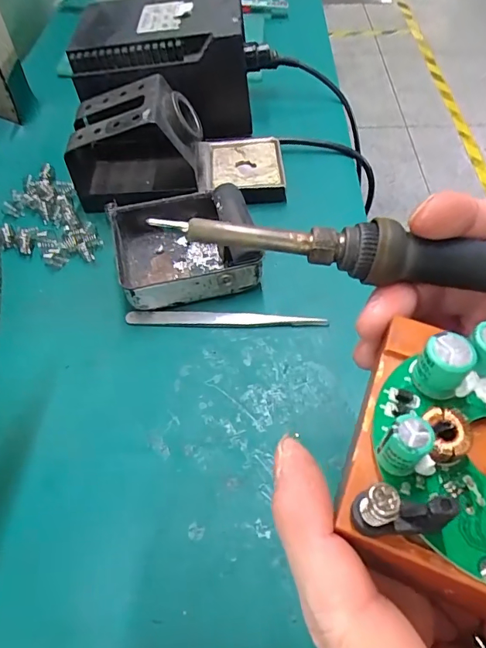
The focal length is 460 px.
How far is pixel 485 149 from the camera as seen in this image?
62.02 inches

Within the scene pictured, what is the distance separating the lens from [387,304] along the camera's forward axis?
6.00 inches

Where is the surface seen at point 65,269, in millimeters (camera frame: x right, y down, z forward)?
(-127, -39, 326)

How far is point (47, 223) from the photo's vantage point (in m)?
0.351

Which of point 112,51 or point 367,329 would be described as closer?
point 367,329

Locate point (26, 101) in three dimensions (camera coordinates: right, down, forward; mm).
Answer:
(-198, -204, 419)

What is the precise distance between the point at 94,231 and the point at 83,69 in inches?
5.22

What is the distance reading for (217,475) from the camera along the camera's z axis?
9.40 inches

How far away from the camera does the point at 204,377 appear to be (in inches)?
10.74

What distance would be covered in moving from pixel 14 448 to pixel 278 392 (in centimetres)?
14.7

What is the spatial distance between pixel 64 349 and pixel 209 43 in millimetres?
250

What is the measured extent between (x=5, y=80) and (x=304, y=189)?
0.282 metres

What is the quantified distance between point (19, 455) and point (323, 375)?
17.4cm

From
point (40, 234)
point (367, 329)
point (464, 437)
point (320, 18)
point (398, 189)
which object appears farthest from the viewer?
point (398, 189)

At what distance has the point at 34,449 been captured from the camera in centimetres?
24.6

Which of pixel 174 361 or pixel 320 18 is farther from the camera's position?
pixel 320 18

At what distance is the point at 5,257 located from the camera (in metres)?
0.337

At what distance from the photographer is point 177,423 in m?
0.256

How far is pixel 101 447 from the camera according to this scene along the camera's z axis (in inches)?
9.74

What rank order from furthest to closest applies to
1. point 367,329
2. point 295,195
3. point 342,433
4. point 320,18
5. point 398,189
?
point 398,189, point 320,18, point 295,195, point 342,433, point 367,329

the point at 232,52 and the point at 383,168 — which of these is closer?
the point at 232,52

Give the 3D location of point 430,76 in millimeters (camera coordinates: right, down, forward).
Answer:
(780, -1031, 1902)

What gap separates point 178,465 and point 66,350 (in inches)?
4.14
